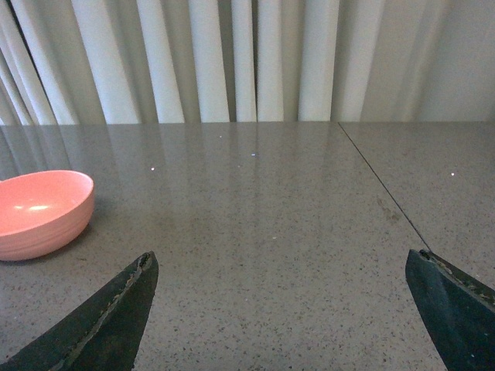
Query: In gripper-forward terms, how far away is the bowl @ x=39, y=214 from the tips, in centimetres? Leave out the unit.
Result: 23.8
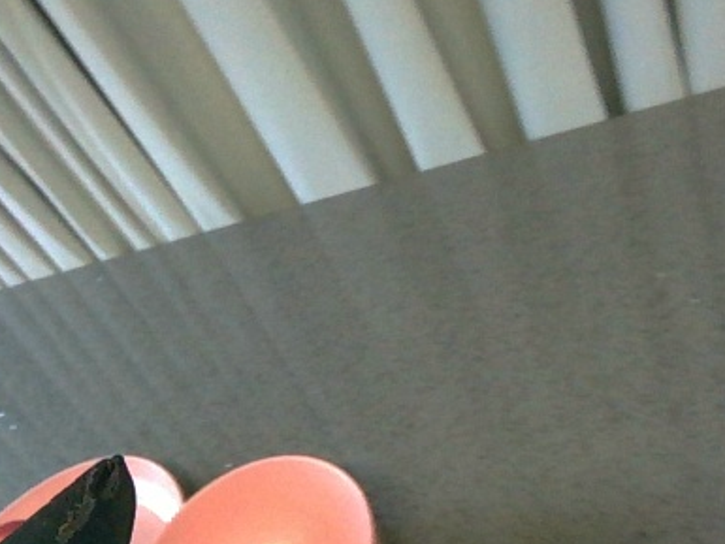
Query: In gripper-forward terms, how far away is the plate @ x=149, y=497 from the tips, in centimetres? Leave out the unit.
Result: 28.6
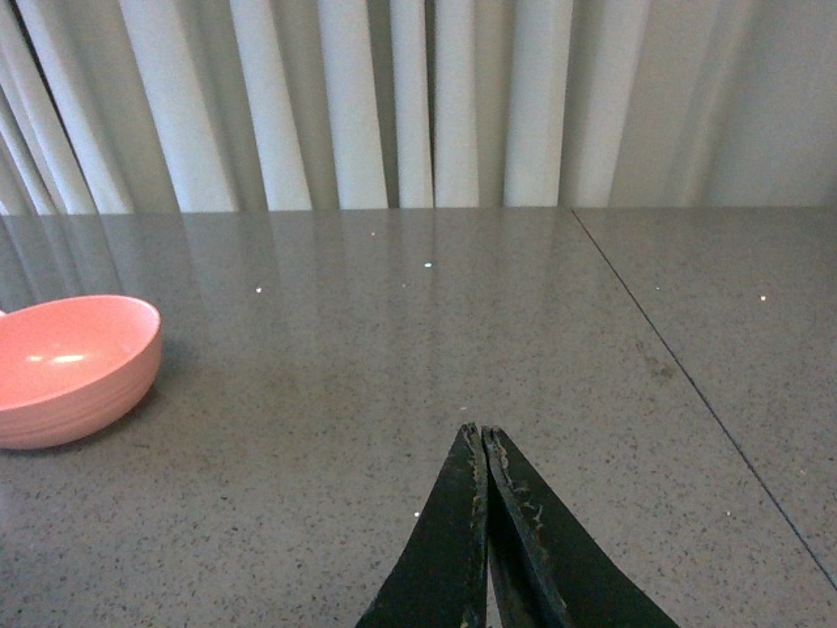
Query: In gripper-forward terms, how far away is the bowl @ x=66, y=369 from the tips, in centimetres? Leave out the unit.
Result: 23.8
